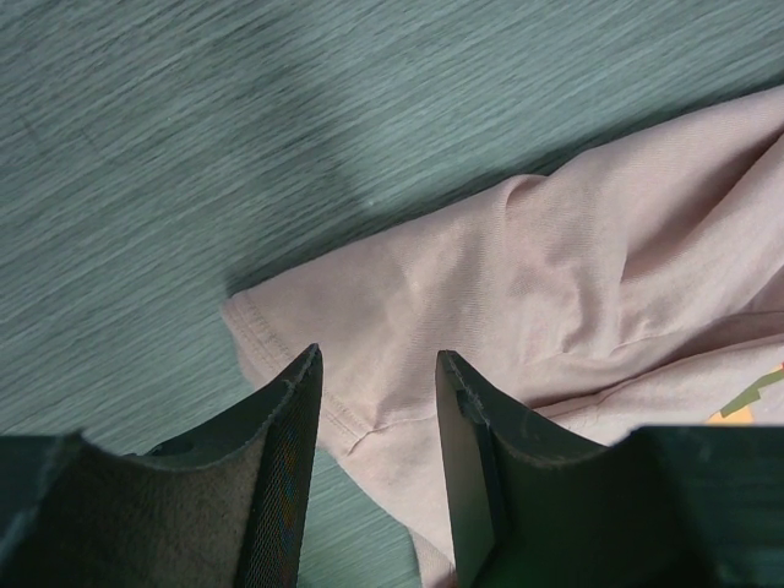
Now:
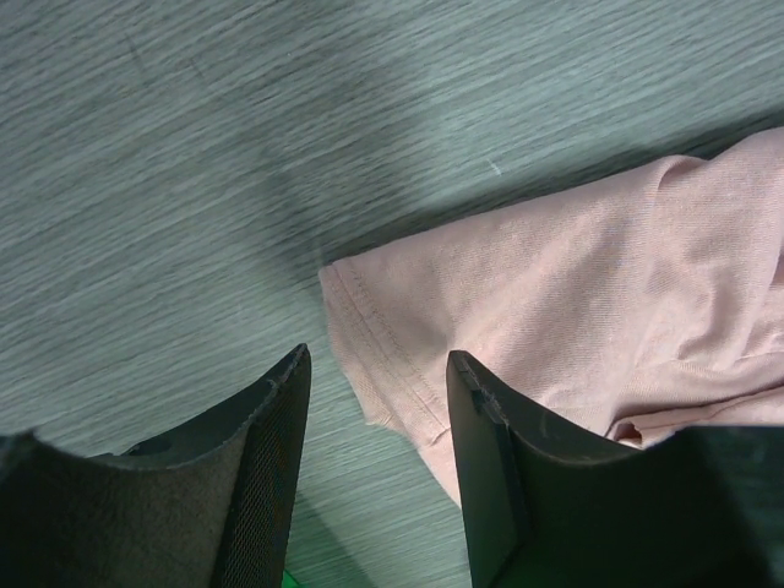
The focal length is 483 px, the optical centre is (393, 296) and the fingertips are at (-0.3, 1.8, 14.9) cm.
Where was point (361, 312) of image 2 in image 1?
[259, 337]
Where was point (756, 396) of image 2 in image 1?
[638, 378]
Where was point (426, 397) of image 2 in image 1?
[334, 410]
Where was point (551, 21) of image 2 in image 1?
[395, 72]
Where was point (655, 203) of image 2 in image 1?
[507, 218]
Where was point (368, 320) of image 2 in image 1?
[266, 344]
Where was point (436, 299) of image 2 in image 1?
[325, 320]
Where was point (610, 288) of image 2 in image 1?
[476, 295]
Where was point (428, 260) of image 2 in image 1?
[315, 285]
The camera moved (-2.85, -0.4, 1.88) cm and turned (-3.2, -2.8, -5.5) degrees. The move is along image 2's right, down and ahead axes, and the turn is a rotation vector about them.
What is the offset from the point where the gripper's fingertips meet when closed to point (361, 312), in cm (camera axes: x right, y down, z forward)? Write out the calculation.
Same point in image 1: (259, 337)
Lens distortion: small
With the camera's turn undone = (259, 337) rotated by (3.2, 2.8, 5.5) degrees = (282, 298)
Disparity in x = 282 - 361 = -79 px
Pixels from centre = 282 - 393 = -111 px
Depth = (focal length * move right - pixels from centre * move ahead) / disparity = (483 * (-2.85) - (-111) * 1.88) / (-79) = (-1376.55 - (-208.68)) / (-79) = -1167.87 / (-79) = 14.8 cm
Right of the camera = (x - centre x) * depth / focal length = (361 - 393) * 14.8 / 483 = -1.0 cm
Down from the camera = (y - centre y) * depth / focal length = (312 - 296) * 14.8 / 483 = 0.5 cm
From the fingertips = (right, down, depth) - fingertips = (-1.0, 0.5, 14.8) - (-0.3, 1.8, 14.9) = (-0.7, -1.3, -0.1) cm
Is that point where the fingertips would close? maybe
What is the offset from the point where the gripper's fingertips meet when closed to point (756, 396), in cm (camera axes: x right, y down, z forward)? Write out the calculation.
Same point in image 1: (638, 378)
Lens distortion: small
With the camera's turn undone = (638, 378) rotated by (3.2, 2.8, 5.5) degrees = (658, 377)
Disparity in x = 658 - 756 = -98 px
Pixels from centre = 658 - 393 = 265 px
Depth = (focal length * move right - pixels from centre * move ahead) / disparity = (483 * (-2.85) - 265 * 1.88) / (-98) = (-1376.55 - 498.2) / (-98) = -1874.75 / (-98) = 19.1 cm
Right of the camera ≈ 14.6 cm
Down from the camera ≈ 4.0 cm
From the fingertips = (right, down, depth) - fingertips = (14.6, 4.0, 19.1) - (-0.3, 1.8, 14.9) = (14.9, 2.2, 4.2) cm
Is that point where the fingertips would close? no
